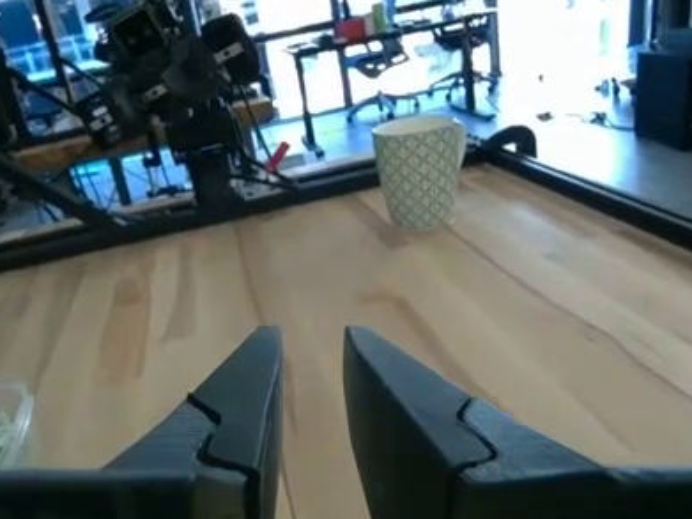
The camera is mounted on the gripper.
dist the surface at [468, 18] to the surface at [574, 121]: 1.1 metres
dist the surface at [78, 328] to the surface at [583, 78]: 4.5 metres
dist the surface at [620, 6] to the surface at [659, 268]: 4.5 metres
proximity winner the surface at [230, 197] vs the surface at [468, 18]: The surface at [230, 197]
